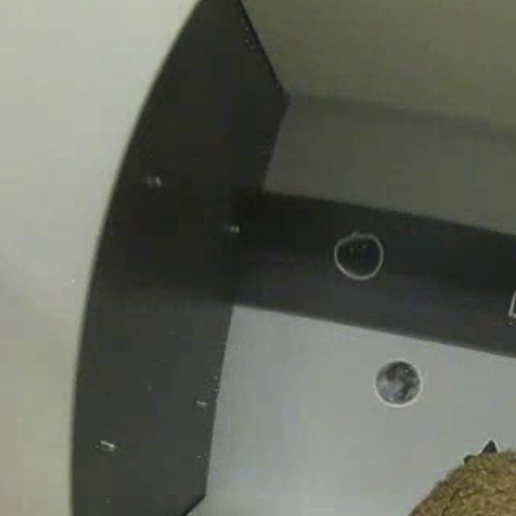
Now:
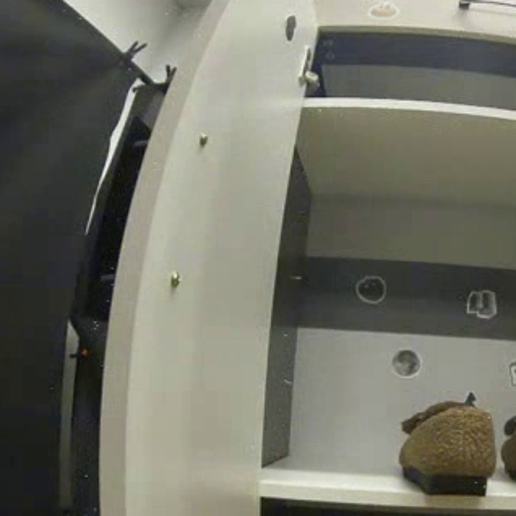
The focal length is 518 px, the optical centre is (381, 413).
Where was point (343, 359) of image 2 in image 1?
[299, 365]
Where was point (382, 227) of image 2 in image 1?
[392, 159]
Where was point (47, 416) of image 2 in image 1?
out of view
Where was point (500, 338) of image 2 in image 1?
out of view
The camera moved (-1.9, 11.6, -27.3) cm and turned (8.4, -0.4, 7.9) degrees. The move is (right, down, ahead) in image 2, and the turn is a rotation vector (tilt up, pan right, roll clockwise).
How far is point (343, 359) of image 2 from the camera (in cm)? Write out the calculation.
Match in image 1: (299, 365)
Lens distortion: too large to triangulate
Estimated depth ≈ 72.6 cm
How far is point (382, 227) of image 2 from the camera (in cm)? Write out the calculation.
Match in image 1: (392, 159)
Lens distortion: too large to triangulate
Estimated depth ≈ 71.7 cm
